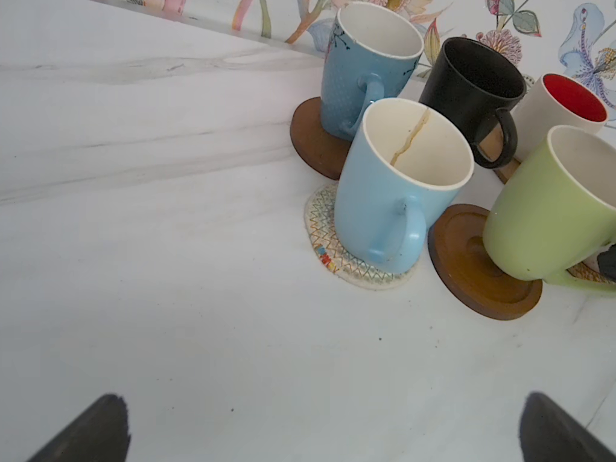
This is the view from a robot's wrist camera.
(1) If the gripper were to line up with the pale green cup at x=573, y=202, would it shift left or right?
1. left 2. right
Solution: 2. right
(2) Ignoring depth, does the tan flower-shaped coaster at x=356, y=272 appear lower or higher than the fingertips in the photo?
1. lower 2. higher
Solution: 2. higher
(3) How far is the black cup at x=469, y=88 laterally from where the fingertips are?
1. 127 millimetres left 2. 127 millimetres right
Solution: 2. 127 millimetres right
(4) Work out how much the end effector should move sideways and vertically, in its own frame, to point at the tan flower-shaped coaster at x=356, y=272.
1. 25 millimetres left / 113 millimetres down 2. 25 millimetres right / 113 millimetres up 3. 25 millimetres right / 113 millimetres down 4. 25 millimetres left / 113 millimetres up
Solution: 3. 25 millimetres right / 113 millimetres down
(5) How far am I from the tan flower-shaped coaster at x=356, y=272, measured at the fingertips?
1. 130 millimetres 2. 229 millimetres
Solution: 2. 229 millimetres
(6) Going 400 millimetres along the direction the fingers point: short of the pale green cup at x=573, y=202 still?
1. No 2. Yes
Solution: 1. No
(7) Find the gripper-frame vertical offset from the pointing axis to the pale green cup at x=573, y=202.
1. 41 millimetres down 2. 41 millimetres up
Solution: 1. 41 millimetres down
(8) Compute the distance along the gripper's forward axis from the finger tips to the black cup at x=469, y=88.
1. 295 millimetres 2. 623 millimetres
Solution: 1. 295 millimetres
